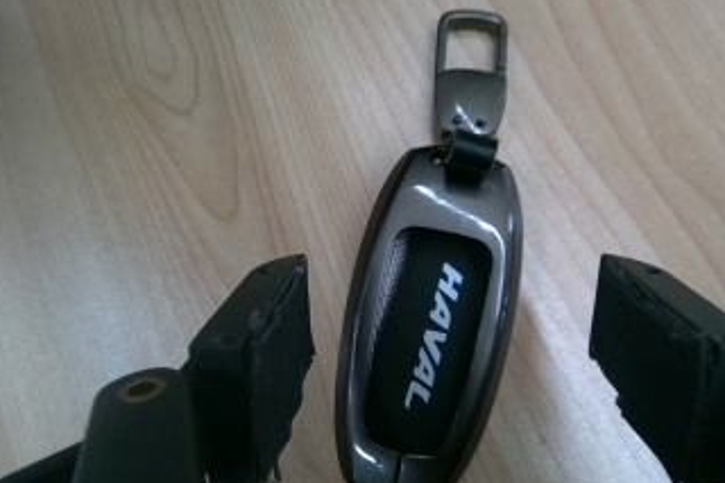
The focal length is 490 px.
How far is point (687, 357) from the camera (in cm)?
6.6
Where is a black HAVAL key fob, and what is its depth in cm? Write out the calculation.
Pixel: (431, 304)
Opposite edges: (359, 261), (518, 288)
Apparent size = √((518 - 359)² + (288 - 261)²) = 161 px
Real size ≈ 4.0 cm
Depth = focal length × real size / apparent size = 490 × 4.0 / 161 = 12.2 cm
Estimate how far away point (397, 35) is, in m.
0.152
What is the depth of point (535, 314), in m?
0.136
